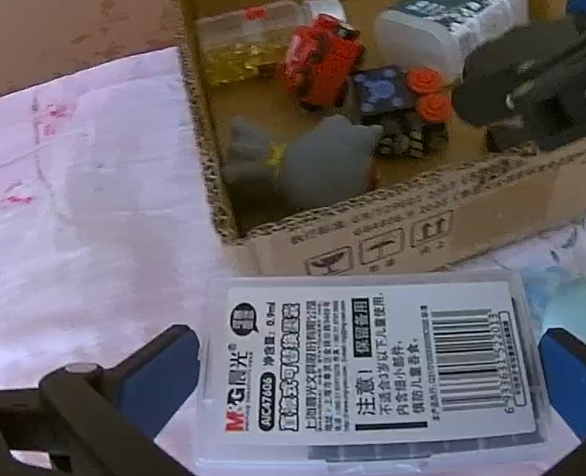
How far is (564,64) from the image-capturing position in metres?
0.134

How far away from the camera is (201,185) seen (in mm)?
347

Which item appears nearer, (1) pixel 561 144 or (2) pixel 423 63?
(1) pixel 561 144

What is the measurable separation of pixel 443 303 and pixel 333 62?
202 millimetres

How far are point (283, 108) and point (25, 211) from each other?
176 mm

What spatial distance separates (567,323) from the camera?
25.0cm

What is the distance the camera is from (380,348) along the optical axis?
0.463 feet

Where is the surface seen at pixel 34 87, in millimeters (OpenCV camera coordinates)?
(-203, -112, 419)

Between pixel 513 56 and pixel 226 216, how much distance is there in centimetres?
12.5

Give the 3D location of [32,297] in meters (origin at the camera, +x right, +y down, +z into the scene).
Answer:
(-0.147, 0.035, 0.310)

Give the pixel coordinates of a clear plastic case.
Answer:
(376, 368)

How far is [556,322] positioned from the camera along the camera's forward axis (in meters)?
0.254

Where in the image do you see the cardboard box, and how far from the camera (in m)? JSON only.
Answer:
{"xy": [456, 217], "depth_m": 0.258}

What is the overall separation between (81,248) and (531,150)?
0.801 feet

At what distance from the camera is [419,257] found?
27.4cm

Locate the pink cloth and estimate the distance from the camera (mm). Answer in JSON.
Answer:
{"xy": [2, 217], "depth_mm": 350}

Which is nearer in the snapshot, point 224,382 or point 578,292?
point 224,382

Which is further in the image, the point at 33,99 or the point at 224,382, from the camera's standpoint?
the point at 33,99

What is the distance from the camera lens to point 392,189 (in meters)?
0.232

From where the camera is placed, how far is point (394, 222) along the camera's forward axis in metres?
0.246
